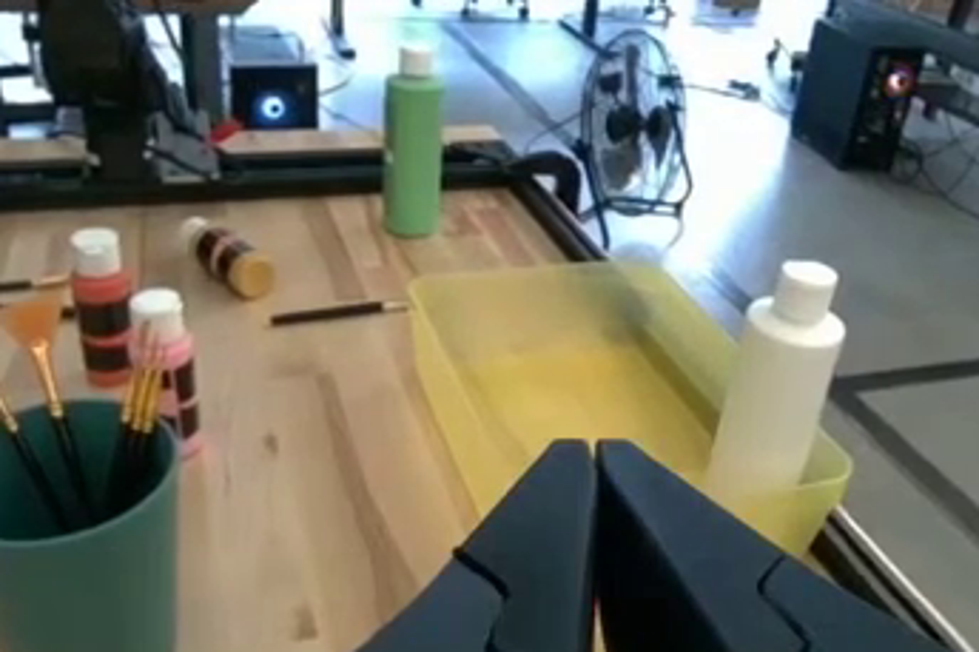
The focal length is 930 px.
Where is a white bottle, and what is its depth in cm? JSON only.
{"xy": [792, 340], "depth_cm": 44.9}
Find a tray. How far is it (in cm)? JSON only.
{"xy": [570, 351], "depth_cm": 67.7}
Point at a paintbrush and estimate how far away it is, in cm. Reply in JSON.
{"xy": [7, 419], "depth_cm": 36.3}
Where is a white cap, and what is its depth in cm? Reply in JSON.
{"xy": [95, 240], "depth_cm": 55.4}
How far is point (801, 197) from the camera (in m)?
3.26
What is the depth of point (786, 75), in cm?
449.0
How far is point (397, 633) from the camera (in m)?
0.06
